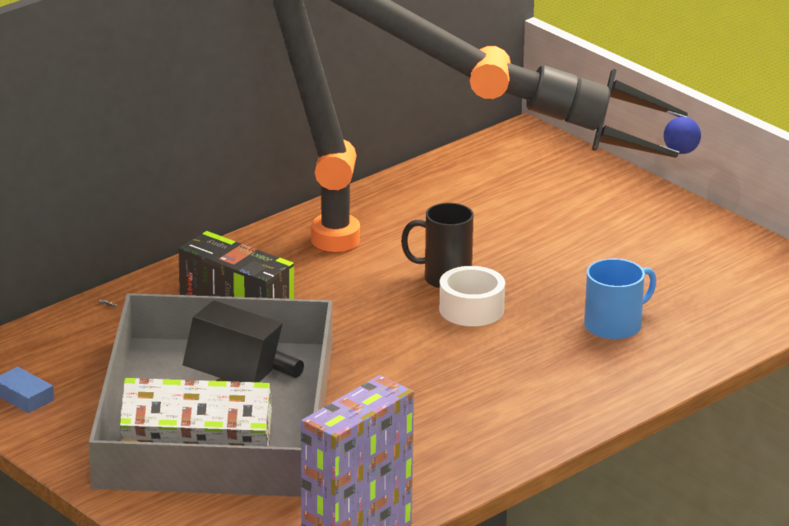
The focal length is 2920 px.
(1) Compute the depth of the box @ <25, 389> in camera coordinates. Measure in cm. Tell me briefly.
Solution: 411 cm or so.
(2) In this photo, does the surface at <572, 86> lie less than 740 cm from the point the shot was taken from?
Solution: Yes.
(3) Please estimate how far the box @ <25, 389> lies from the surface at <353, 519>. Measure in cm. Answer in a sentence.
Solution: The distance is about 60 cm.
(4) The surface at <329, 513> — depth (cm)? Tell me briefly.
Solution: 374 cm.
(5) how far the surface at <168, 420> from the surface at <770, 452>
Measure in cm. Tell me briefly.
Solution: About 123 cm.
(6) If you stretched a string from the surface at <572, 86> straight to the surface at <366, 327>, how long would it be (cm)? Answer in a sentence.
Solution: I'd say 47 cm.
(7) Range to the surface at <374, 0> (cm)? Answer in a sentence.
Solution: The depth is 432 cm.
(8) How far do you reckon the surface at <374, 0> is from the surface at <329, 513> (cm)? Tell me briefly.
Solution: Best guess: 91 cm.
